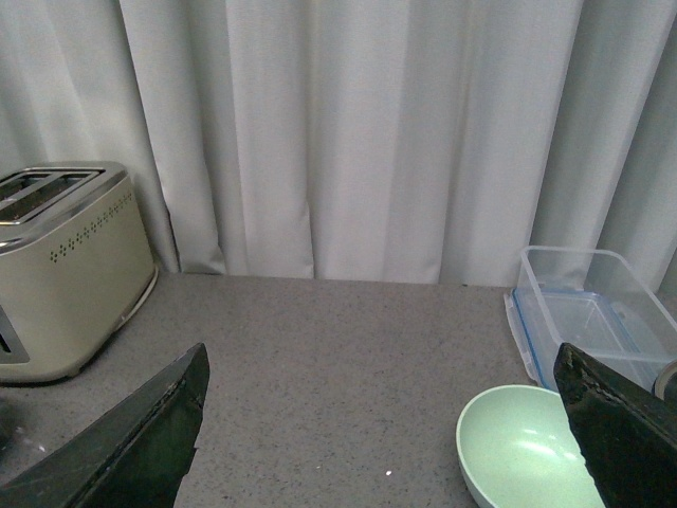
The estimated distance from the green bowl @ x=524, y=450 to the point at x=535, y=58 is 42.3 cm.
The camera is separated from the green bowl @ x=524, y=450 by 38.9 cm.
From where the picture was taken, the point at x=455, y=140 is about 55.4 cm away.
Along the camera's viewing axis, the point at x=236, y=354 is 51.4 cm out.
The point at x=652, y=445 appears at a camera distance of 7.2 cm.
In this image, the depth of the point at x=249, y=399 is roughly 45.2 cm.
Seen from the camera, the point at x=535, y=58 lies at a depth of 48.1 cm.
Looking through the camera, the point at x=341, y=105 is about 52.5 cm away.
